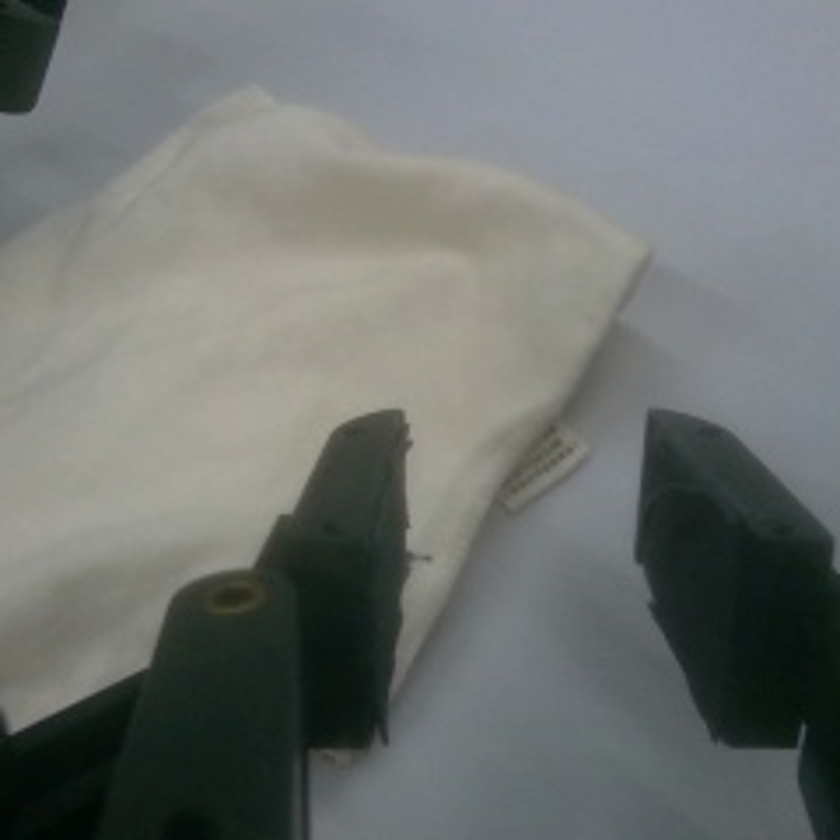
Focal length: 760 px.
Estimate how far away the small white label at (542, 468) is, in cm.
14.8
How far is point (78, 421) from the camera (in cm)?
14.4
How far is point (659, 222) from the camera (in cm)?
17.1
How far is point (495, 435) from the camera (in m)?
0.137
